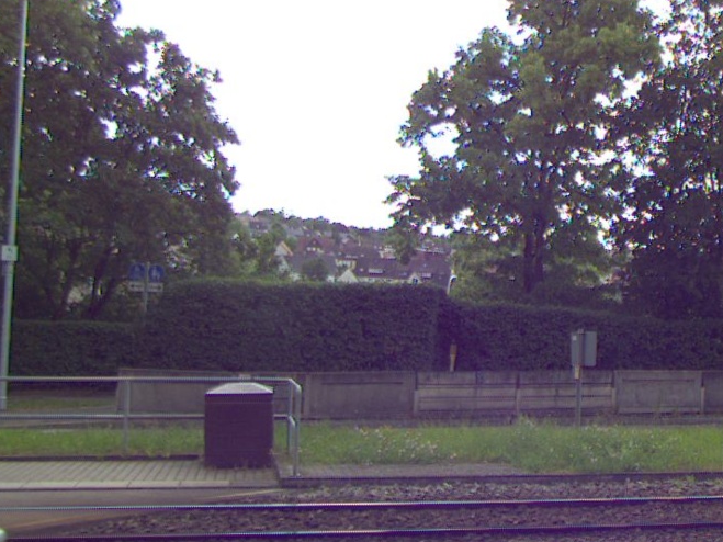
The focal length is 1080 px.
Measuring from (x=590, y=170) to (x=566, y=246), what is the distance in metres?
2.38

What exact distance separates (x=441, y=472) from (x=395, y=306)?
46.2ft

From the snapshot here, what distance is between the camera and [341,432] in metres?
12.5

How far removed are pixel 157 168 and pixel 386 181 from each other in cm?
564

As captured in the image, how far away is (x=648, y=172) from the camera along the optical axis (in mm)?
26653

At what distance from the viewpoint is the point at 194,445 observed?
503 inches

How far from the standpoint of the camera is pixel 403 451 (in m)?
12.1

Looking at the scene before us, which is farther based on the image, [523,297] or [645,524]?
[523,297]

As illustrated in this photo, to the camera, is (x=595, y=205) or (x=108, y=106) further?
(x=595, y=205)

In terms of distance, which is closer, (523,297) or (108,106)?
(523,297)

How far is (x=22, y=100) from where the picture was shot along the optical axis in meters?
25.8

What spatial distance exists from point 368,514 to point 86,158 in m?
24.6

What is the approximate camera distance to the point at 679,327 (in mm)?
25615

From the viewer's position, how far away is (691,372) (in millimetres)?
22579

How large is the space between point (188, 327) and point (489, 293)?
7105 millimetres

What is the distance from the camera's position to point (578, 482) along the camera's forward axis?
10847 mm

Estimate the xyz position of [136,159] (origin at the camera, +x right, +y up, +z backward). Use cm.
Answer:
(-539, 256, -2714)

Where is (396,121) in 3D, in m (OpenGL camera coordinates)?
(0.97, 3.78, -28.76)

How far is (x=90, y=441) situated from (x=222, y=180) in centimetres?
1521

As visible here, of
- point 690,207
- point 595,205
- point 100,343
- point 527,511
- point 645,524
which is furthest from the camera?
point 595,205

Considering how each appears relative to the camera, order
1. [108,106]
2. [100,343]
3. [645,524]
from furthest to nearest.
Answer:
[108,106], [100,343], [645,524]

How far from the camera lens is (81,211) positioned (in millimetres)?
26873

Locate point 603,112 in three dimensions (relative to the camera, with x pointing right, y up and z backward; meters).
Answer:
(5.74, 3.59, -25.24)
